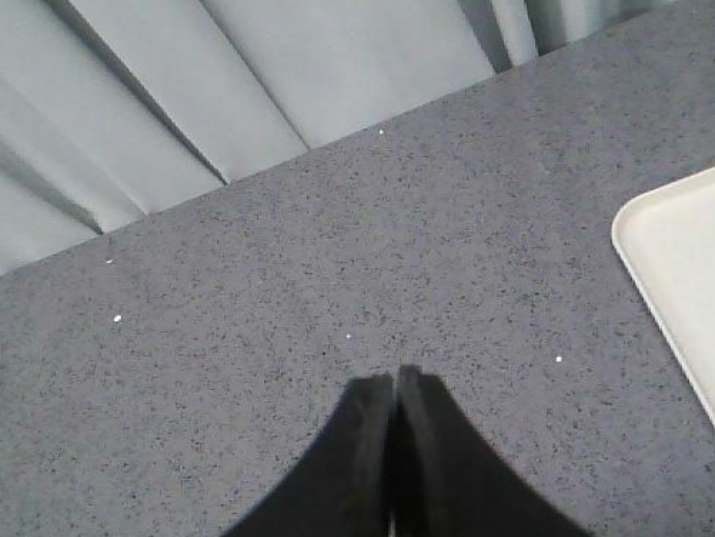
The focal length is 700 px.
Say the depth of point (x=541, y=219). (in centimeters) 52.6 cm
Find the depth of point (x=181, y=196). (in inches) 27.4 in
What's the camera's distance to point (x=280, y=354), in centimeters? 54.7 cm
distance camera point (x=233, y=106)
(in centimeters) 62.0 cm
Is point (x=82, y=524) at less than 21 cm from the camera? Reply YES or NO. NO
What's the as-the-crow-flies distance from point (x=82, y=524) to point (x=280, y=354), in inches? 7.3 in
